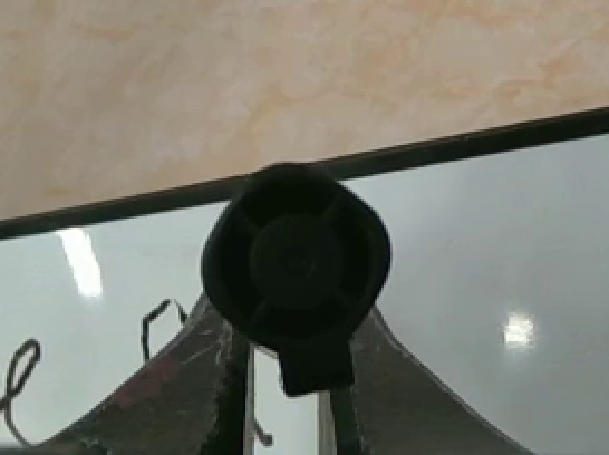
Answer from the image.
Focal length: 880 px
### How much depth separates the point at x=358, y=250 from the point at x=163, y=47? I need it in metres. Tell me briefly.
The point at x=163, y=47 is 0.514 meters farther back.

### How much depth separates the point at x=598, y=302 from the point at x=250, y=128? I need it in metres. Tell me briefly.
The point at x=250, y=128 is 0.337 meters farther back.

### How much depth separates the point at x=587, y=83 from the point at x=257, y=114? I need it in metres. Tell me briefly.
The point at x=257, y=114 is 0.088 meters farther back.

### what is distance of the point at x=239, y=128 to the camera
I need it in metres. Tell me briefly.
Around 0.531 meters.

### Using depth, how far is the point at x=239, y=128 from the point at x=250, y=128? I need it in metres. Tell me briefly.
The distance is about 0.008 meters.

